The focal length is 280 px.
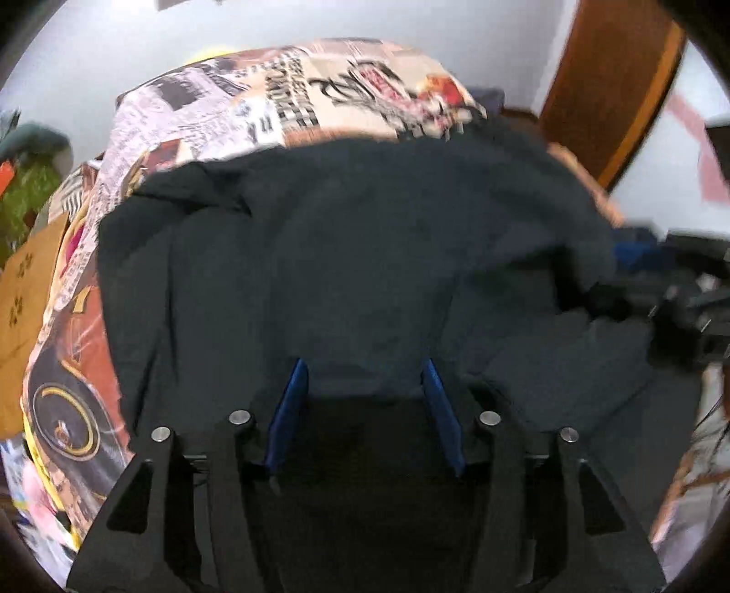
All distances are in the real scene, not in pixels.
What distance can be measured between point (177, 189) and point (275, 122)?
0.526 ft

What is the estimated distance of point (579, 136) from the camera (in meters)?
1.241

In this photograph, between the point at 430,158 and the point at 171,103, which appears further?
the point at 171,103

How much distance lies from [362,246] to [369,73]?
1.612 ft

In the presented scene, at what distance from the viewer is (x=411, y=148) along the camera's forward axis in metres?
0.192

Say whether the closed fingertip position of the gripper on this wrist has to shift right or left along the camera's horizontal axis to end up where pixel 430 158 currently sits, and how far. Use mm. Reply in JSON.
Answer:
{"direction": "right", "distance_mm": 48}

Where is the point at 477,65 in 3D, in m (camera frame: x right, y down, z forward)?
(0.678, -1.387, 1.175)

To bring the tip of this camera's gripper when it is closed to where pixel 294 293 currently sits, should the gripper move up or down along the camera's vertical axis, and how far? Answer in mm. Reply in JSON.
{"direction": "up", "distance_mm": 35}

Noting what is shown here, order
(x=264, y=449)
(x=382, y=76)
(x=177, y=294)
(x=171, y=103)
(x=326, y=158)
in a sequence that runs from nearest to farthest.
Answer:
(x=264, y=449)
(x=177, y=294)
(x=326, y=158)
(x=171, y=103)
(x=382, y=76)

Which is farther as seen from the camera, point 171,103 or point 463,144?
point 171,103

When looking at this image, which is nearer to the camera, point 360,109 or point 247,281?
point 247,281

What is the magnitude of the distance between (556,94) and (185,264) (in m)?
2.289

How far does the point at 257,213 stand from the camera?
0.543 feet

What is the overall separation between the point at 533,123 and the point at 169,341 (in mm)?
2389

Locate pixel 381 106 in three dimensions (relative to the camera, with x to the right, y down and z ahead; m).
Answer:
(0.026, -0.321, 0.403)

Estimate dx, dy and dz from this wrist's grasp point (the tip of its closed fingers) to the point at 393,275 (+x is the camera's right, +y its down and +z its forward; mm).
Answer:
(15, -45, 22)

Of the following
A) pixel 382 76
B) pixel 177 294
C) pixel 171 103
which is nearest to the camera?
pixel 177 294

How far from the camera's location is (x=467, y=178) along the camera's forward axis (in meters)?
0.181

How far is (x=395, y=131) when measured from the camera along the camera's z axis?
30.0 cm

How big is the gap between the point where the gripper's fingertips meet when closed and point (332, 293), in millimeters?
44

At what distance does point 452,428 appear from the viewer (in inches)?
2.92

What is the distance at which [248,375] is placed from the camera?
0.467 ft

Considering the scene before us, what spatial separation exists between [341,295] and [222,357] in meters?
0.079

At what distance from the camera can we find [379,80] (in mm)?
430

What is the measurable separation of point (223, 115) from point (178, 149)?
0.099 m

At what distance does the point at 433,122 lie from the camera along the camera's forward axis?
40.0 centimetres

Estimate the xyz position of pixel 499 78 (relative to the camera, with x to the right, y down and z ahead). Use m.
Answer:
(0.875, -1.421, 1.275)
